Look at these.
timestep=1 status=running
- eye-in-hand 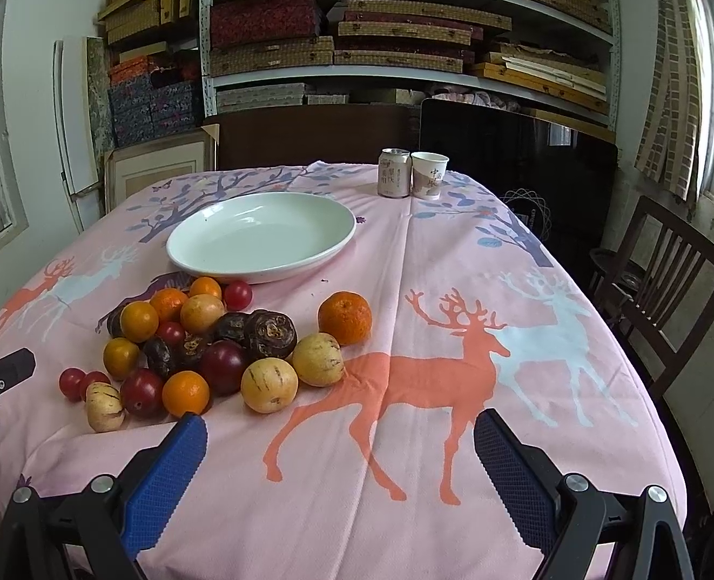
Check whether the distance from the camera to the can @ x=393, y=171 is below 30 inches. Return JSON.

{"answer": true}

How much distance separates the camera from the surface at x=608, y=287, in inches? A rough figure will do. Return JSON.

{"answer_in": 30}

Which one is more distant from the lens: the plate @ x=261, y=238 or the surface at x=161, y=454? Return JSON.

{"answer": "plate @ x=261, y=238"}

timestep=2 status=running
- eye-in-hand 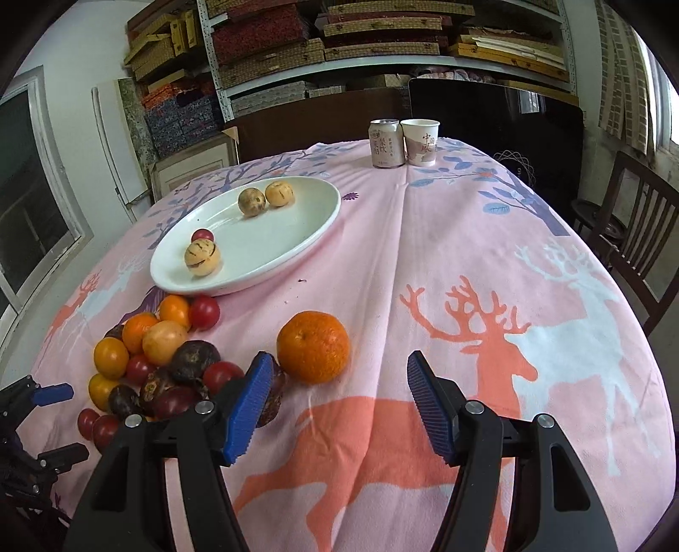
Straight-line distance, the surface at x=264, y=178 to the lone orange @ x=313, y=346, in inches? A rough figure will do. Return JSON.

{"answer_in": 20}

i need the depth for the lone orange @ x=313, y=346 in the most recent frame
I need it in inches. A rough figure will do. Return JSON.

{"answer_in": 6}

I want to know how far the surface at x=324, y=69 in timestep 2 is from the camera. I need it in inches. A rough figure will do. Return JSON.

{"answer_in": 35}

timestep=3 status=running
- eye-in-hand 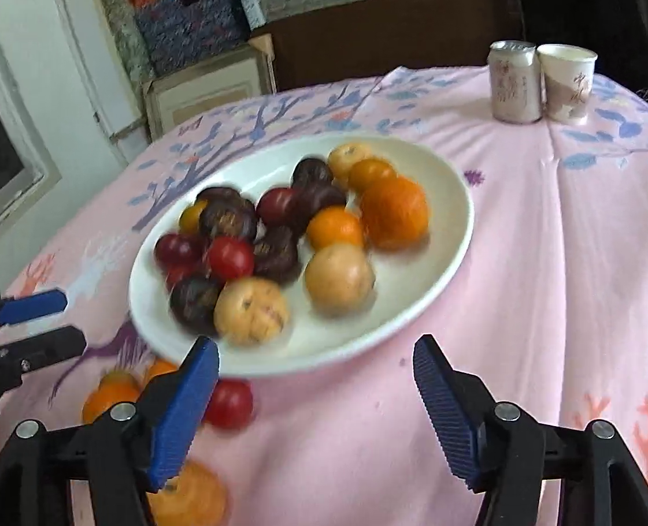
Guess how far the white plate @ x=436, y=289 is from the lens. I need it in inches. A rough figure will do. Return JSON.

{"answer_in": 7}

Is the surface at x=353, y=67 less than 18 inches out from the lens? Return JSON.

{"answer": false}

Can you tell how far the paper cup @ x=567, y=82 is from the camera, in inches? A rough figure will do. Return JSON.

{"answer_in": 11}

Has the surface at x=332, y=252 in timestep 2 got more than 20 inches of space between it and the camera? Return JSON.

{"answer": false}

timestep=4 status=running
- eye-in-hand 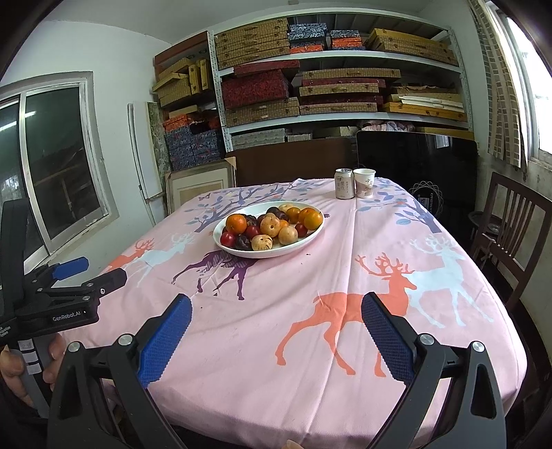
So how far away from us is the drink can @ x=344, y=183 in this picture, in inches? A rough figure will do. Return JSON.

{"answer_in": 25}

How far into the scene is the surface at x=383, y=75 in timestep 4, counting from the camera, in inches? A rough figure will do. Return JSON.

{"answer_in": 41}

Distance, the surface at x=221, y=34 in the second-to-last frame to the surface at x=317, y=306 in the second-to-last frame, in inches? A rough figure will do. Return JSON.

{"answer_in": 57}

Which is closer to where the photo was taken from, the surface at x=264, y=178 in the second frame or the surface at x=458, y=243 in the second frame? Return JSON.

{"answer": "surface at x=458, y=243 in the second frame"}

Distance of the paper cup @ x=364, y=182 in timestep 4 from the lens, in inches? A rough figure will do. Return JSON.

{"answer_in": 24}

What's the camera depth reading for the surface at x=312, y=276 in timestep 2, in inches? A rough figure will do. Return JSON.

{"answer_in": 10}

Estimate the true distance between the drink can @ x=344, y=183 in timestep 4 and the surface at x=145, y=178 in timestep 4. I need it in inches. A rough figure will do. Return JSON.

{"answer_in": 61}

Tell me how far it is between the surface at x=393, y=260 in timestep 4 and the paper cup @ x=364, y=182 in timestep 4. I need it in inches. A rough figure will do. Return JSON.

{"answer_in": 13}

